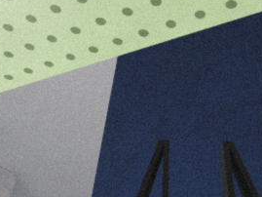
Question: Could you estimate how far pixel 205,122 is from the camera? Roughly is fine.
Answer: Around 0.5 meters

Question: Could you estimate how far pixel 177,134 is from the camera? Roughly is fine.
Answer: Around 0.6 meters

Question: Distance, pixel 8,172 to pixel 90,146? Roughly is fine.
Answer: Around 0.7 meters

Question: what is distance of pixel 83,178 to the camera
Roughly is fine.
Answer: Around 2.6 meters

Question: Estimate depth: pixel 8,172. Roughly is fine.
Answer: Around 2.5 meters

